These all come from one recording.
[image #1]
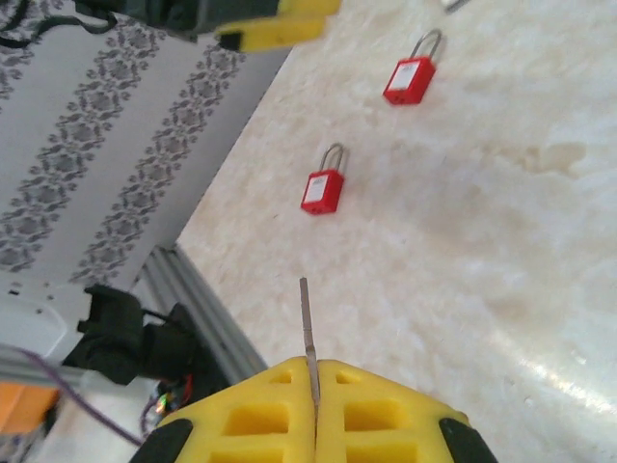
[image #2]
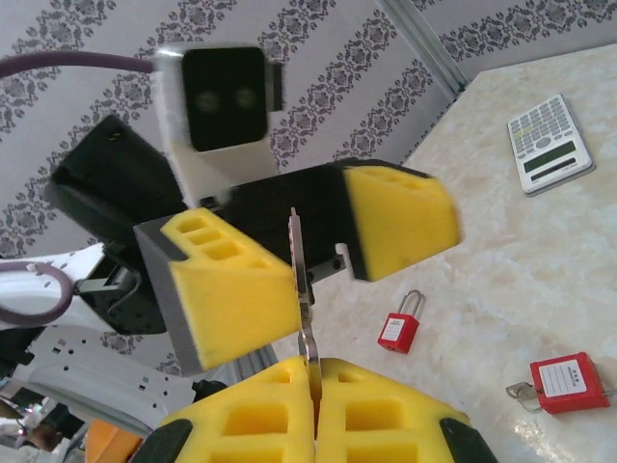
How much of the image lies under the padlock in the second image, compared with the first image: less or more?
less

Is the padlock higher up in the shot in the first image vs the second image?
yes

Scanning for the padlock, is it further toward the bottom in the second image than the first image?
yes

